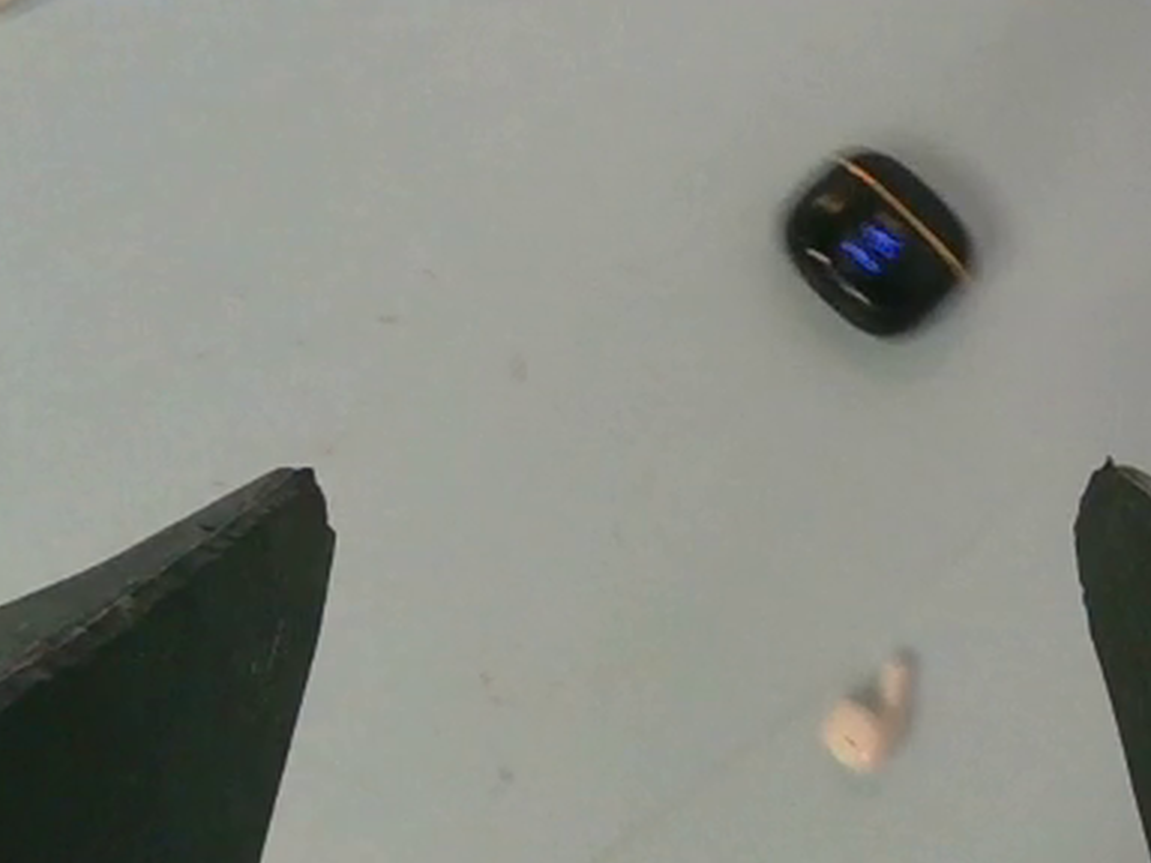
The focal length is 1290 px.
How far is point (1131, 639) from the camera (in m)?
0.13
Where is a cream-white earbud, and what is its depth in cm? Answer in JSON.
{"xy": [867, 723], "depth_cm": 33.8}
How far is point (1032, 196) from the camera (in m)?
0.39
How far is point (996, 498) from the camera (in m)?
0.37
